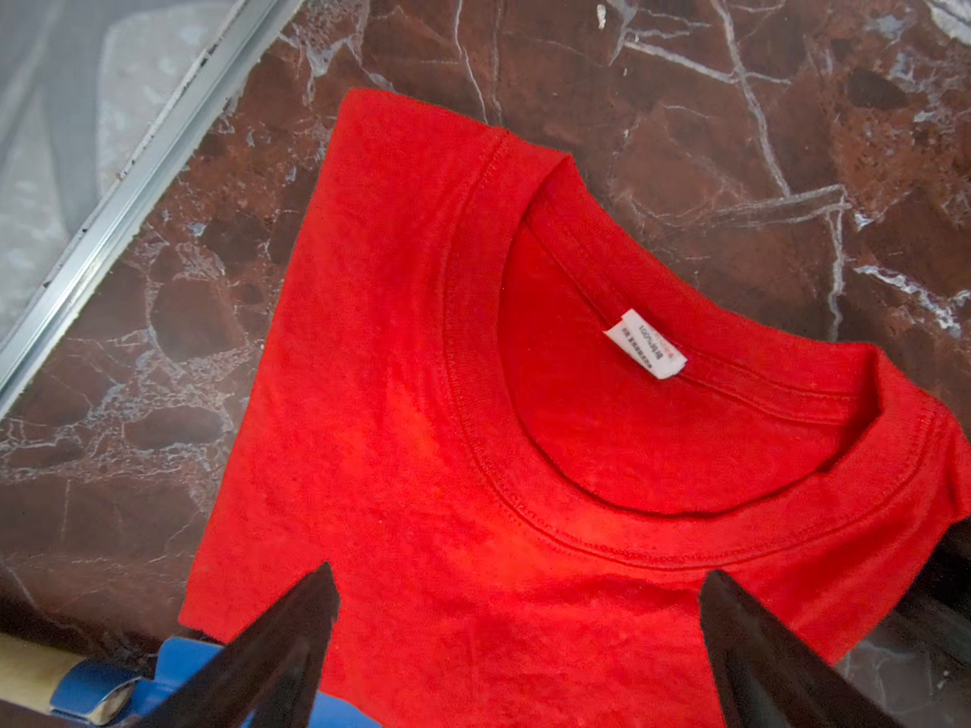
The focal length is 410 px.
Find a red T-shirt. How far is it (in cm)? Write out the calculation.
Position in the image: (524, 491)
Edges: (260, 366), (910, 581)
Size in the image = √((910 - 260)² + (581 - 366)²) = 685 px
True size ≈ 25.5 cm
Distance = focal length · true size / size in the image = 410 · 25.5 / 685 = 15.3 cm
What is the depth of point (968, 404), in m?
0.184
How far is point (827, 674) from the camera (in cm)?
6.3
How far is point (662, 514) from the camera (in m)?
0.163
